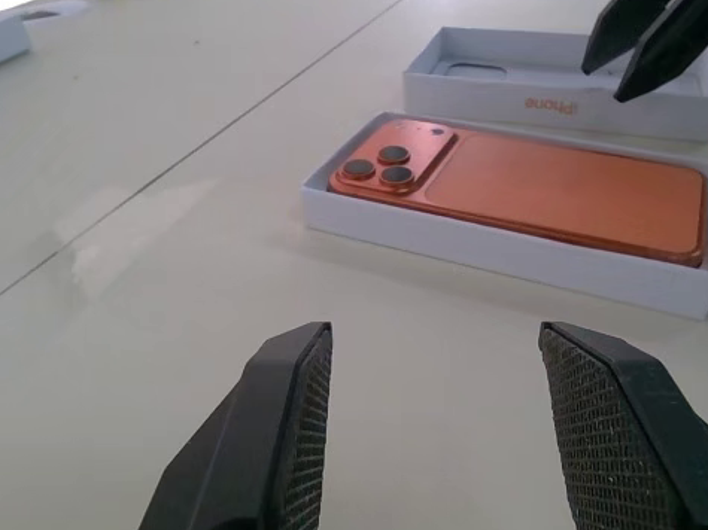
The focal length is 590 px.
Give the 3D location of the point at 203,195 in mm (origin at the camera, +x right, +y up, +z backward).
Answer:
(-78, 36, -314)

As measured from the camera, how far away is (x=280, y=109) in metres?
0.393

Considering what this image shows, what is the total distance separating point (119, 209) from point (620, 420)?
0.290m

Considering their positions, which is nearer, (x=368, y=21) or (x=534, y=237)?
(x=534, y=237)

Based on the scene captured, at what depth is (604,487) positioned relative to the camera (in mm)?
73

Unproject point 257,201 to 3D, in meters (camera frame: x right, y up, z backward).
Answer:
(-0.049, 0.032, -0.305)

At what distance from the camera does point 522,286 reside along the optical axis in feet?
0.771

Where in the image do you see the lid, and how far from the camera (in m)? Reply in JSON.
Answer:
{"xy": [561, 103], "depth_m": 0.334}

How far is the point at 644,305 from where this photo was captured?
0.218 metres

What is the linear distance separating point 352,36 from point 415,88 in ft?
0.539

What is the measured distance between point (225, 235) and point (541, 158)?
0.503 ft

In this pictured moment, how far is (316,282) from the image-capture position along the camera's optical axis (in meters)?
0.249

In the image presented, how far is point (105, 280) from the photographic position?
0.263m

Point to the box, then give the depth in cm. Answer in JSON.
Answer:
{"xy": [501, 246], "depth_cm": 23.4}

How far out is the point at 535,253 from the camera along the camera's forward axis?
0.229 metres

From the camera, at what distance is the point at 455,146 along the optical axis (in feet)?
0.950

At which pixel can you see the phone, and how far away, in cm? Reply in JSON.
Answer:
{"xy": [531, 191], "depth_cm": 25.2}

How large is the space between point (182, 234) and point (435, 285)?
0.415 ft

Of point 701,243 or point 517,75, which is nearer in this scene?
point 701,243
